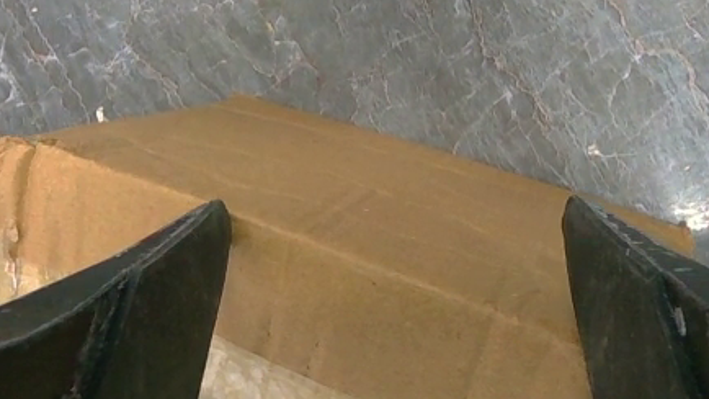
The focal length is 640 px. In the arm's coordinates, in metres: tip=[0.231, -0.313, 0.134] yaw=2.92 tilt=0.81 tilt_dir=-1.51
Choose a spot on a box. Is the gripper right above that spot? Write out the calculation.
Box: at (397, 375)
Where the gripper would land: (487, 149)
Error right in the image ~ 0.003 m
Error up in the image ~ -0.034 m
Image right, in the arm's axes = (cos(yaw), sin(yaw)) = (cos(2.92), sin(2.92)) = (-0.976, 0.220)
Image up, in the arm's axes = (-sin(yaw), cos(yaw)) = (-0.220, -0.976)
Move = error right * image right + error up * image up = 0.003 * (-0.976, 0.220) + (-0.034) * (-0.220, -0.976) = (0.005, 0.034) m
Target = tip + move = (0.231, -0.313) + (0.005, 0.034) = (0.236, -0.279) m
Length of the move = sqrt(0.005**2 + 0.034**2) = 0.034 m
Lined up (within 0.02 m)? 0.034 >= 0.02, so no
